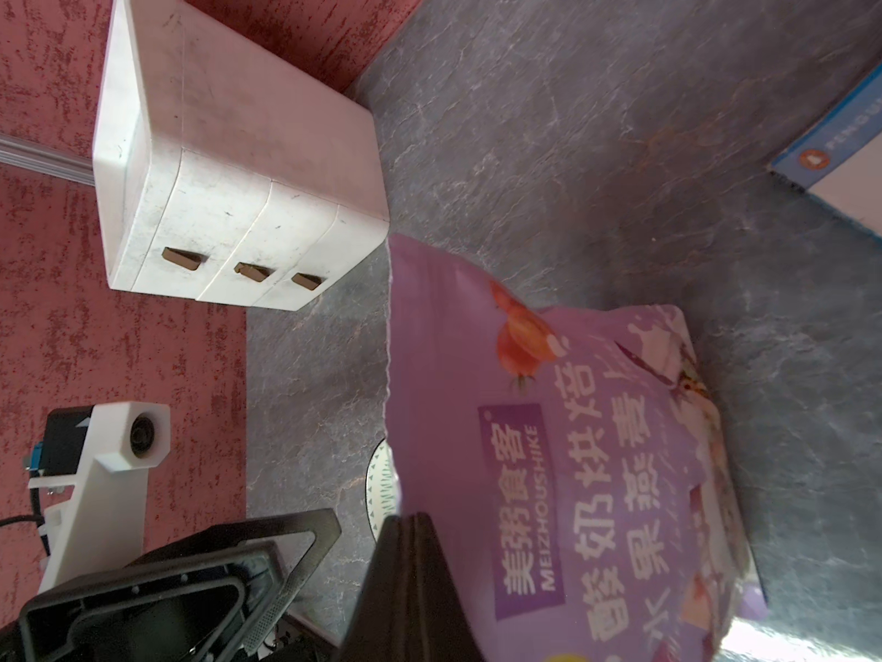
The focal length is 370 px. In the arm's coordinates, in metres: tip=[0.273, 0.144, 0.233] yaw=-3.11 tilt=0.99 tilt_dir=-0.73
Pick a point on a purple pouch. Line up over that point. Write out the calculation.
Purple pouch: at (625, 487)
Where the gripper would land: (660, 445)
Offset right in the picture ≈ 0.025 m (as if seen from straight overhead; perspective puts the point's pixel left of the landing spot)
Offset up in the picture ≈ 0.003 m
Picture right, in the arm's axes = (cos(yaw), sin(yaw)) = (cos(-3.11), sin(-3.11)) = (-1.000, -0.032)
Picture up, in the arm's axes = (-sin(yaw), cos(yaw)) = (0.032, -1.000)
Move = offset right × picture right + offset up × picture up = 0.025 × (-1.000, -0.032) + 0.003 × (0.032, -1.000) = (-0.025, -0.004) m
New position = tip + move = (0.273, 0.144) + (-0.025, -0.004) = (0.248, 0.140) m
Length of the move = √((-0.025)² + (-0.004)²) = 0.025 m
Lined up before the move (within 0.02 m)? 0.025 ≥ 0.02, so no
